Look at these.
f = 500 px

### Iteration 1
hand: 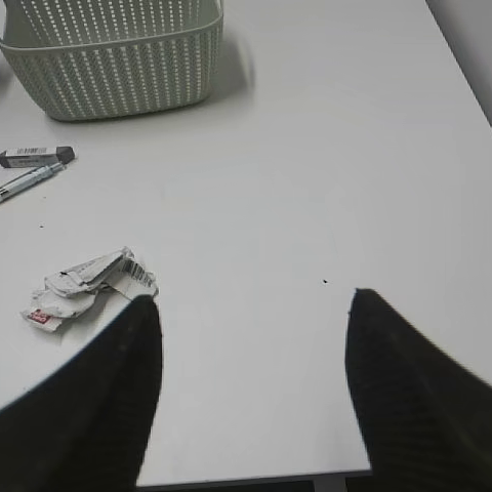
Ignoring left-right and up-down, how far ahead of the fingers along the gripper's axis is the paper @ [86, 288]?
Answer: 8.4 inches

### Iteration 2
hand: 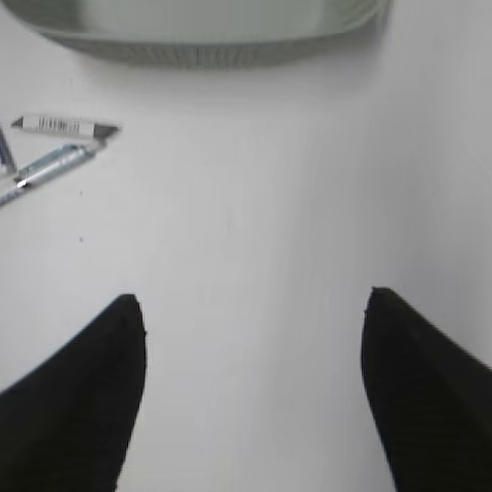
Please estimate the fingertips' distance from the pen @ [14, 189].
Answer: 10.9 inches
